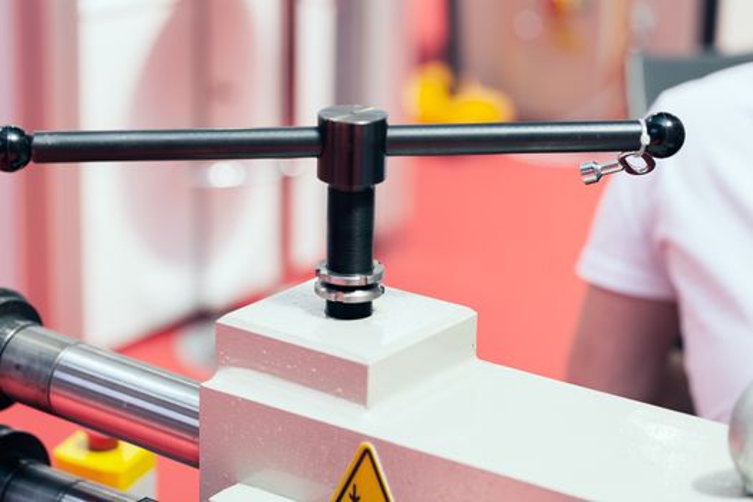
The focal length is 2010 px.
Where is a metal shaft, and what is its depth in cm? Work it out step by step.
Pixel: (177, 145)
Endpoints: (30, 145), (320, 142)
Apparent size = √((320 − 30)² + (145 − 142)²) = 290 px
Actual size ≈ 14.6 cm
Distance from the camera = focal length × actual size ÷ apparent size = 2010 × 14.6 ÷ 290 = 101.2 cm
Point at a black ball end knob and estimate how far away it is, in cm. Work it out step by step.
Pixel: (664, 135)
Endpoints: (663, 112), (666, 157)
Apparent size = √((666 − 663)² + (157 − 112)²) = 45 px
Actual size ≈ 2.3 cm
Distance from the camera = focal length × actual size ÷ apparent size = 2010 × 2.3 ÷ 45 = 102.7 cm
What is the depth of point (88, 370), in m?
1.13
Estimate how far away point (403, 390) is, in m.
1.04
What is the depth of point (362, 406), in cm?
101.7
